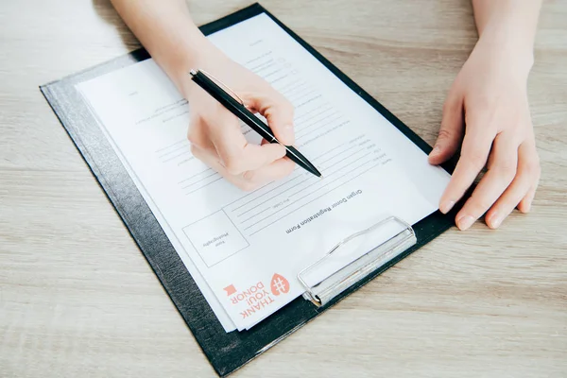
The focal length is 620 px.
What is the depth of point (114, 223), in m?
0.468
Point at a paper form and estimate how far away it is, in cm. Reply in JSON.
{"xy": [273, 213], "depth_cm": 47.0}
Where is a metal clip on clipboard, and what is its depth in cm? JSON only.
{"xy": [358, 264], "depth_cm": 44.3}
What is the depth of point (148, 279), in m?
0.443
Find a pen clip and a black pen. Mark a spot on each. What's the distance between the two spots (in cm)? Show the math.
Pen clip: at (219, 84), depth ≈ 50.3 cm
Black pen: at (249, 117), depth ≈ 46.1 cm
Difference across the image ≈ 4.1 cm
Depth difference = 50.3 − 46.1 = 4.2 cm
Straight-line distance = √(difference across the image² + depth difference²) = √(4.1² + 4.2²) = 5.9 cm
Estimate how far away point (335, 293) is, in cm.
43.5
